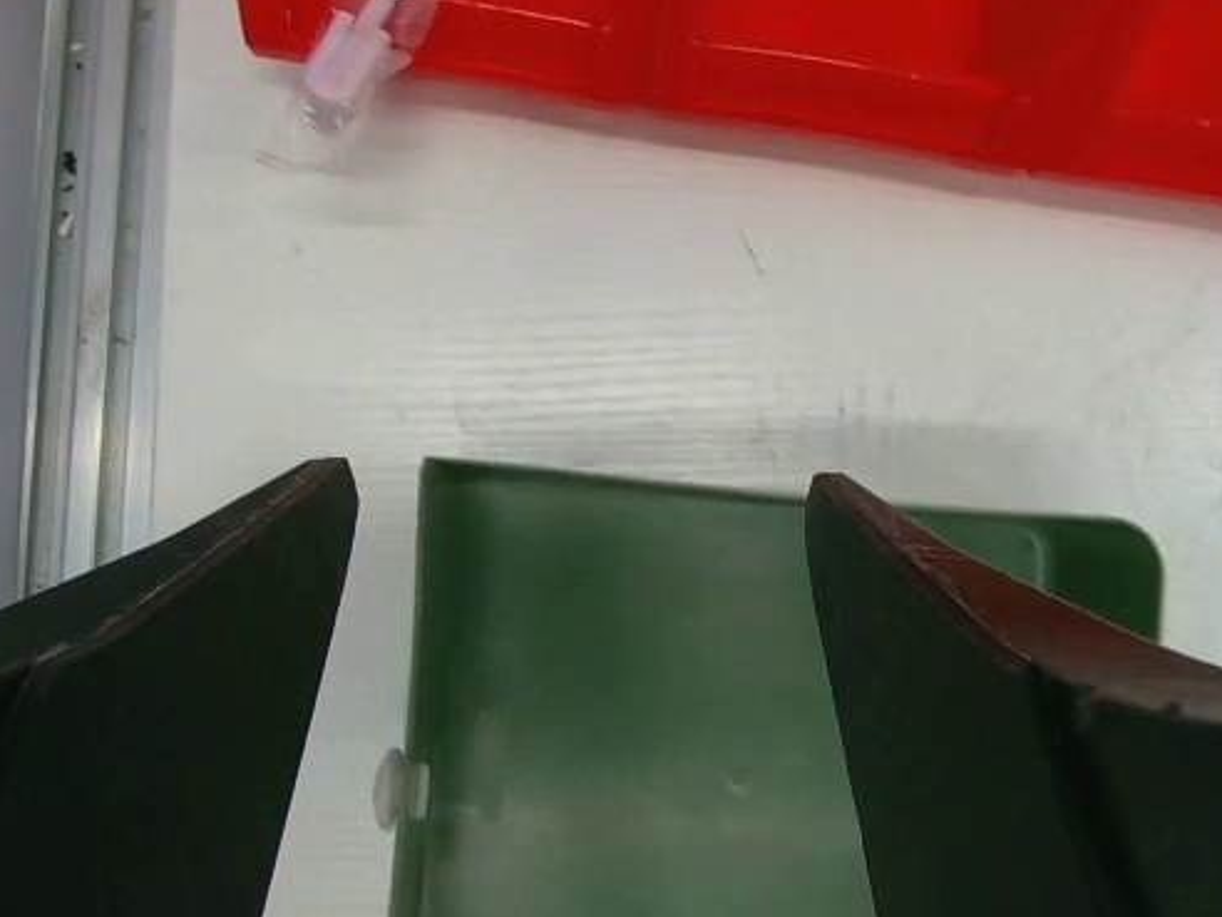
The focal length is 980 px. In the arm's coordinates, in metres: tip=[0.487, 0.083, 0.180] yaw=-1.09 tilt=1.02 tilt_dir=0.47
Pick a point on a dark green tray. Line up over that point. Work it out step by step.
Dark green tray: at (622, 746)
Where the gripper would land: (583, 500)
Error right in the image ≈ 0.013 m
Error up in the image ≈ -0.076 m
Image right, in the arm's axes = (cos(yaw), sin(yaw)) = (cos(-1.09), sin(-1.09)) = (0.462, -0.887)
Image up, in the arm's axes = (-sin(yaw), cos(yaw)) = (0.887, 0.462)
Move = error right * image right + error up * image up = 0.013 * (0.462, -0.887) + (-0.076) * (0.887, 0.462) = (-0.061, -0.047) m
Target = tip + move = (0.487, 0.083) + (-0.061, -0.047) = (0.426, 0.036) m
Distance to move = sqrt((-0.061)^2 + (-0.047)^2) = 0.077 m
Lined up before the move (within 0.02 m)? 0.077 >= 0.02, so no
